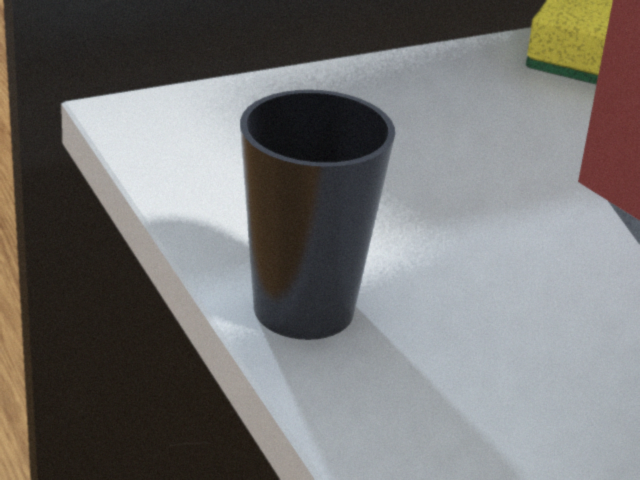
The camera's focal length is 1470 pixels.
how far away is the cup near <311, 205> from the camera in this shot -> roughly 60.7 centimeters
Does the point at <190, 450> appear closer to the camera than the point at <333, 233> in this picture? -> no
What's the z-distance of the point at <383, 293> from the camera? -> roughly 68.9 centimeters
